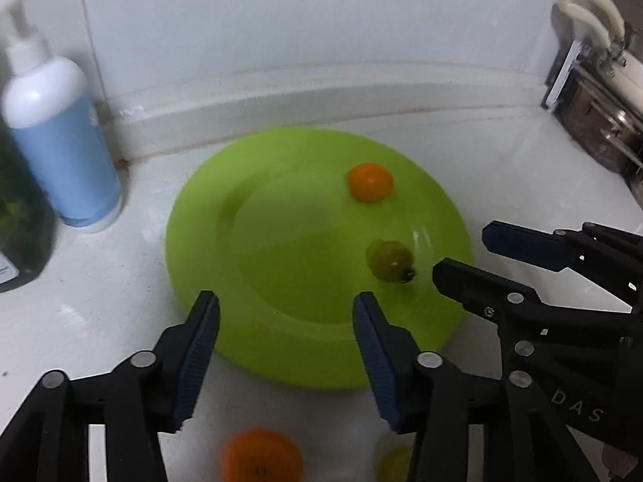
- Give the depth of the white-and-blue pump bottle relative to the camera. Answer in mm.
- 154 mm
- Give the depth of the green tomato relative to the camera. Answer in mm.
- 195 mm
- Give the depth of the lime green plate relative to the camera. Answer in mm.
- 223 mm
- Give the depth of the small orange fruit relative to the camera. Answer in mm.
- 235 mm
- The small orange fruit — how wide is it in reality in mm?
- 37 mm
